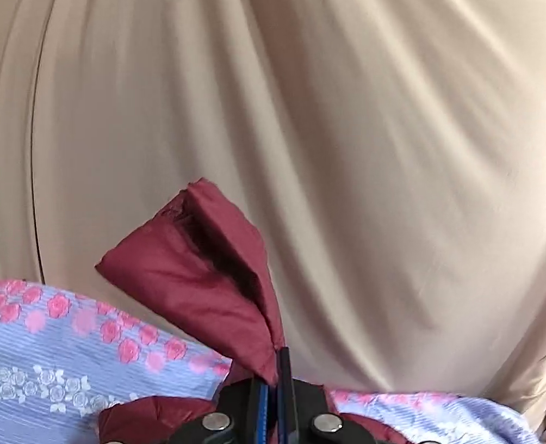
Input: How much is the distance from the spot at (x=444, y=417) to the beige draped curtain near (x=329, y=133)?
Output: ~62.5 centimeters
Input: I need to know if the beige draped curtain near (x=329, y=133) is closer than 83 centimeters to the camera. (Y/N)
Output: Y
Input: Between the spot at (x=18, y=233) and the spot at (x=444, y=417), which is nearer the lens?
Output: the spot at (x=18, y=233)
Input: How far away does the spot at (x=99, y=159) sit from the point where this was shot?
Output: ~39.0 centimeters
